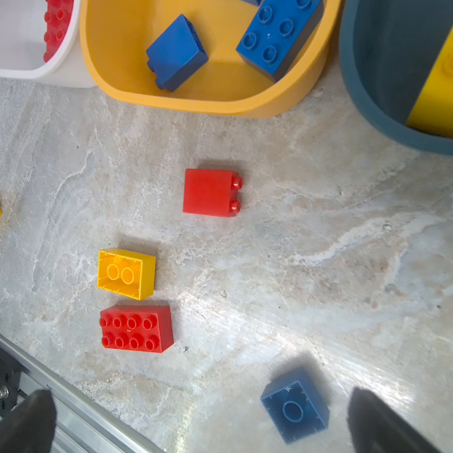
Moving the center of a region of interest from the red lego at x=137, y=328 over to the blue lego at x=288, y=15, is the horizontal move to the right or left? right
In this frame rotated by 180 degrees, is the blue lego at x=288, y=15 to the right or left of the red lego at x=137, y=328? left
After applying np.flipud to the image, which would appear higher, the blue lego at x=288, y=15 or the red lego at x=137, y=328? the red lego
